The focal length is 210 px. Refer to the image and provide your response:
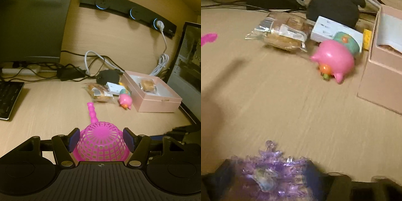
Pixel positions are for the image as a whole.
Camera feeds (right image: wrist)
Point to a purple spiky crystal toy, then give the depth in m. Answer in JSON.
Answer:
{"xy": [270, 172], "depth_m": 0.138}

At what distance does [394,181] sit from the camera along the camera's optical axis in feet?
0.568

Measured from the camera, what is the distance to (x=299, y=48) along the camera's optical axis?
0.898 ft

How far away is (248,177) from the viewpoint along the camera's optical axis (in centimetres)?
13.5

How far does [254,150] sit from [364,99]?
14.1 centimetres

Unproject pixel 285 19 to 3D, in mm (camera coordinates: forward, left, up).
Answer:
(296, 21, 122)

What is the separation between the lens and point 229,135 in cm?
18.6

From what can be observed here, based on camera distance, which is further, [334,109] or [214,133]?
[334,109]

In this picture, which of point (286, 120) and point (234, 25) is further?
point (234, 25)

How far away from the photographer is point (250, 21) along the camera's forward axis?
1.181 feet

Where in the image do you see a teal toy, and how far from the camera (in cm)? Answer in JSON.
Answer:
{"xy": [347, 40], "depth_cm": 26.1}

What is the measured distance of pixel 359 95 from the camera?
0.243 metres

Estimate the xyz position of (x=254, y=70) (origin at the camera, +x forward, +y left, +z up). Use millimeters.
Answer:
(258, 59, 38)

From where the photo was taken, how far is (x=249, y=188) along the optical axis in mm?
134

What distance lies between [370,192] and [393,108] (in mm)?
174

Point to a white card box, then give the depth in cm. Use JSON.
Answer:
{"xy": [329, 29], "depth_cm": 30.2}

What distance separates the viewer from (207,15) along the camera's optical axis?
373 millimetres

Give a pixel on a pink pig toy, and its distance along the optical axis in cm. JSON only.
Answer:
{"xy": [334, 61], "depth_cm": 24.7}

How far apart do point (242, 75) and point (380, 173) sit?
0.192 m

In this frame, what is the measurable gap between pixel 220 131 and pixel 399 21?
345mm

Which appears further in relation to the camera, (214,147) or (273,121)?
(273,121)
